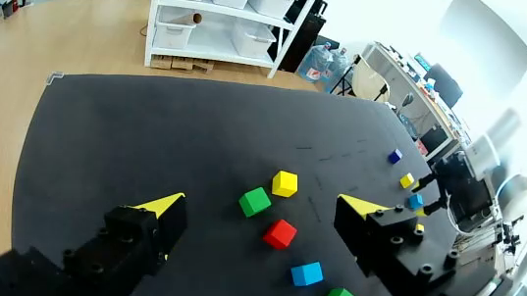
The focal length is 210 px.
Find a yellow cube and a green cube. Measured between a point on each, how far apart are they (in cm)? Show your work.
Yellow cube: at (285, 181), depth ≈ 30.7 cm
Green cube: at (254, 201), depth ≈ 26.5 cm
Difference in the image plane ≈ 4.8 cm
Depth difference = 30.7 − 26.5 = 4.2 cm
Straight-line distance = √(difference in the image plane² + depth difference²) = √(4.8² + 4.2²) = 6.4 cm
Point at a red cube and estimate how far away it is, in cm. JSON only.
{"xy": [281, 234], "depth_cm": 24.6}
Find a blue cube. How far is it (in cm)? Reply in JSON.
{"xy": [306, 274], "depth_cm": 21.5}
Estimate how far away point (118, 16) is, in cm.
167.9
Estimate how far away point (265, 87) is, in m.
0.50
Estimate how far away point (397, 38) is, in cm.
270.8
